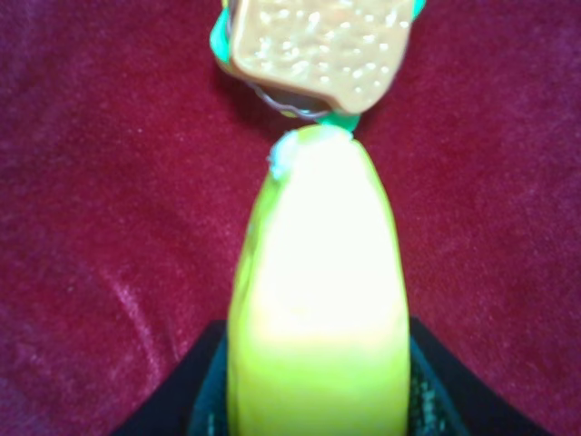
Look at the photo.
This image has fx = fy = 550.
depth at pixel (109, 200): 178 millimeters
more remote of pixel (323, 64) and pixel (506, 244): pixel (506, 244)
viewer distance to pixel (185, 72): 180 millimeters
